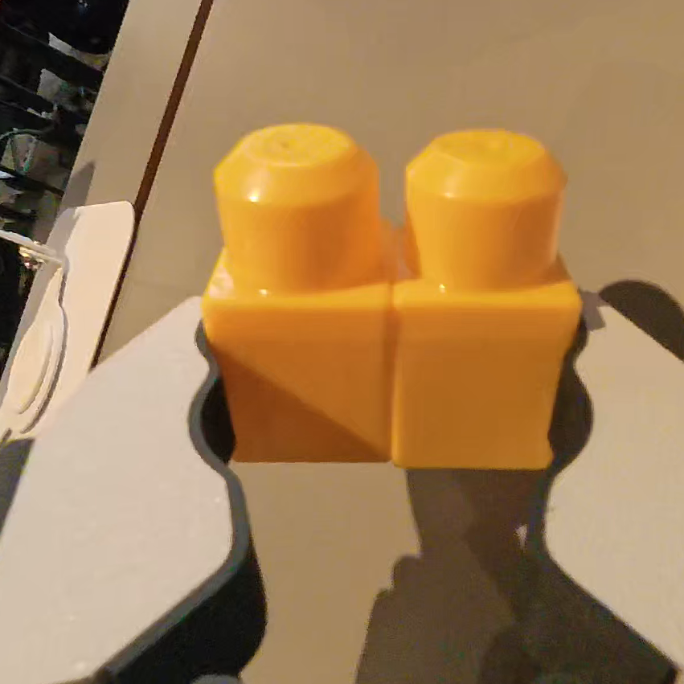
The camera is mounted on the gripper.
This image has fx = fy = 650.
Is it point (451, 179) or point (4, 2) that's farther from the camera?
point (4, 2)
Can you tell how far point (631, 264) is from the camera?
14.5 cm
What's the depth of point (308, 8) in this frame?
30.0 cm
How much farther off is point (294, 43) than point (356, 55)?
4.3 cm
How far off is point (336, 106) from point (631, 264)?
15.4 cm
